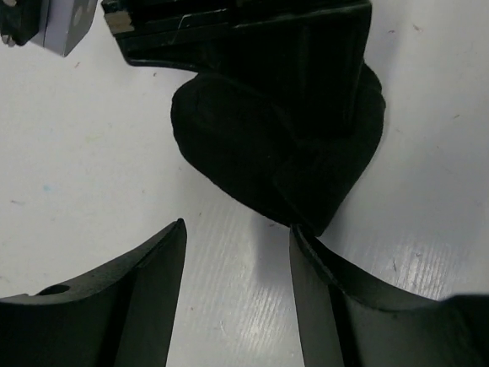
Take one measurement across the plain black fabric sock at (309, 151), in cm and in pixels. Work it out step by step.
Physical size ≈ 12.1 cm
Endpoints: (186, 159), (376, 148)
Size in pixels = √((376 − 186)² + (159 − 148)²) = 190 px
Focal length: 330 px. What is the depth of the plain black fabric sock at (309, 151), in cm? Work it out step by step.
Distance = focal length × physical size / size in pixels = 330 × 12.1 / 190 = 21.0 cm
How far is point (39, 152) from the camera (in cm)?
27.5
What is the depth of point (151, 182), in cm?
24.2
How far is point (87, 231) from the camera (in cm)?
25.5
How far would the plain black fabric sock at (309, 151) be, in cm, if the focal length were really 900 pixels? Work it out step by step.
Distance = focal length × physical size / size in pixels = 900 × 12.1 / 190 = 57.3 cm
